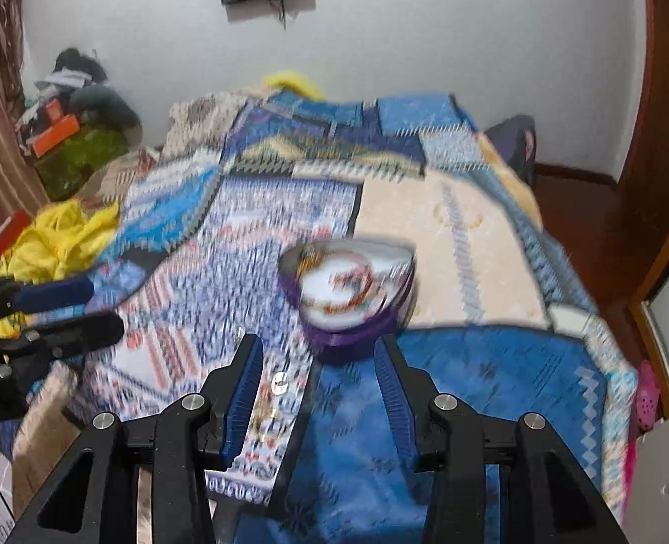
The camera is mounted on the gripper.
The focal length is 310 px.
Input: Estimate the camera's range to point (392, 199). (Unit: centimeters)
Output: 32.7 centimeters, roughly.
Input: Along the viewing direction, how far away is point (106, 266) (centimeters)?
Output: Close to 23.6 centimeters.
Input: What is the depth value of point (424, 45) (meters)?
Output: The depth is 1.086 meters.
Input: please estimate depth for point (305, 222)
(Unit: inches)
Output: 12.1 inches, roughly.
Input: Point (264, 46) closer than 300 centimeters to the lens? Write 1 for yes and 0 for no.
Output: 1
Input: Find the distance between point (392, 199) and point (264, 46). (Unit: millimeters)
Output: The distance is about 1326 millimeters.
